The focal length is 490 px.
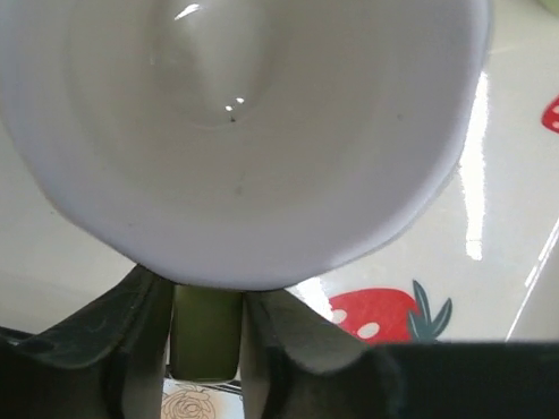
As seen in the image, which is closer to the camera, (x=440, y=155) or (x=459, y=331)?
(x=440, y=155)

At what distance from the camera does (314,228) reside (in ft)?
0.31

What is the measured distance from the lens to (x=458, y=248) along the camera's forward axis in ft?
0.74

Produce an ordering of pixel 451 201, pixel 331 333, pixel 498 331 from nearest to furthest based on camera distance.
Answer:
1. pixel 331 333
2. pixel 451 201
3. pixel 498 331

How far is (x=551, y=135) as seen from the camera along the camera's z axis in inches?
8.58

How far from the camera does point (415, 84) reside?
9.3cm

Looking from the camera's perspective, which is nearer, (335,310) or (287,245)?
(287,245)

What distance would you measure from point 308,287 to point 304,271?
125mm

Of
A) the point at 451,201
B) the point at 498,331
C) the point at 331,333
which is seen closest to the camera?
the point at 331,333

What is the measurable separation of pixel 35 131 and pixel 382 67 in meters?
0.07

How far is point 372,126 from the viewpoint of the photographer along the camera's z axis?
98mm

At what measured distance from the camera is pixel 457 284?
0.23 m

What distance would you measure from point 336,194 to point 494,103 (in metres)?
0.14

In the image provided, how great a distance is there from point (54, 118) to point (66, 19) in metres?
0.02

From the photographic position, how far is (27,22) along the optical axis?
0.257 ft

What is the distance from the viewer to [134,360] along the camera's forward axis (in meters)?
0.08

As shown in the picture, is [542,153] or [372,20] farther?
[542,153]

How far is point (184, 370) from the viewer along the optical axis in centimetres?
11.7

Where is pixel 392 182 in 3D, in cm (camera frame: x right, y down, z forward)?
(2.1, -0.5, 9.6)

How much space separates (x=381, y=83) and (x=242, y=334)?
0.06 m

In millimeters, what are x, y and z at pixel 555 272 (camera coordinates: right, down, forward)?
(121, 28, 235)

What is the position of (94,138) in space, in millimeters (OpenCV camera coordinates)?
(-36, -14, 91)

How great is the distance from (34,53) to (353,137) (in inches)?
2.46
